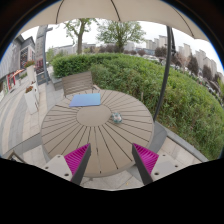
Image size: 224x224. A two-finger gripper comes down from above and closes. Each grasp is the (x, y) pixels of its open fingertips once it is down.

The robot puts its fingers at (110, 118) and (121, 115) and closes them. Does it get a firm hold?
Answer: Yes

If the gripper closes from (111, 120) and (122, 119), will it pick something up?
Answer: Yes

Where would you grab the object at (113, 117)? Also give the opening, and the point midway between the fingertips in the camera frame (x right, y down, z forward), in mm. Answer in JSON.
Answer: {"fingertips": [[110, 119], [122, 117]], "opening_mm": 76, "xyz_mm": [29, 42, 553]}

